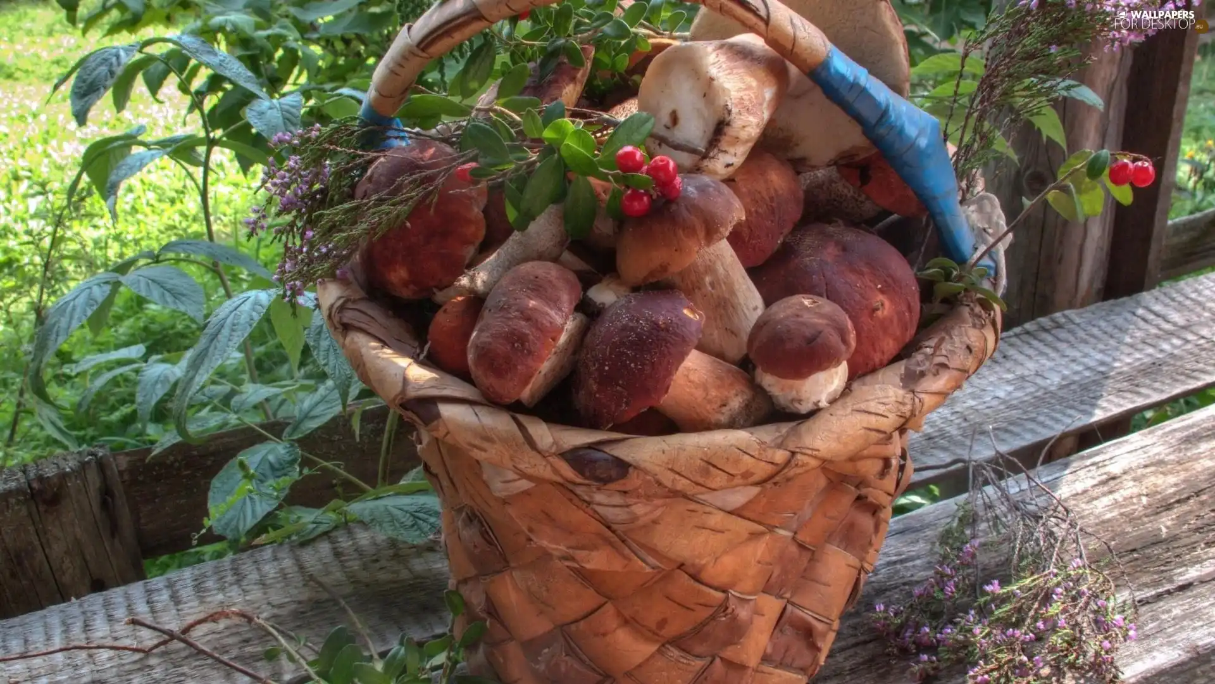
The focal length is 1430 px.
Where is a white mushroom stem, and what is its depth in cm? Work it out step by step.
Location: (712, 101)
Endpoints: (652, 151), (773, 50)
Size in the image = √((773 - 652)² + (151 - 50)²) = 158 px
Physical size ≈ 7.9 cm
Distance = focal length · physical size / size in the image = 1430 · 7.9 / 158 = 71.5 cm
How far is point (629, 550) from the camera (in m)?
0.671
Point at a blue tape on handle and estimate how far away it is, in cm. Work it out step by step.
Location: (902, 146)
Endpoints: (831, 49), (994, 273)
Size in the image = √((994 - 831)² + (273 - 49)²) = 277 px
Physical size ≈ 13.7 cm
Distance = focal length · physical size / size in the image = 1430 · 13.7 / 277 = 70.7 cm
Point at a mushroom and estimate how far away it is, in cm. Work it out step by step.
Location: (659, 370)
Endpoints: (586, 343), (771, 409)
Size in the image = √((771 - 586)² + (409 - 343)²) = 196 px
Physical size ≈ 9.0 cm
Distance = focal length · physical size / size in the image = 1430 · 9.0 / 196 = 65.7 cm
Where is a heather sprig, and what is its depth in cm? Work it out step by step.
Location: (1012, 598)
Endpoints: (876, 605), (1131, 605)
Size in the image = 1131 - 876 = 255 px
Physical size ≈ 14.2 cm
Distance = focal length · physical size / size in the image = 1430 · 14.2 / 255 = 79.6 cm
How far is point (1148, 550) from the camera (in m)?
0.877
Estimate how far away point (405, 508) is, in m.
0.878
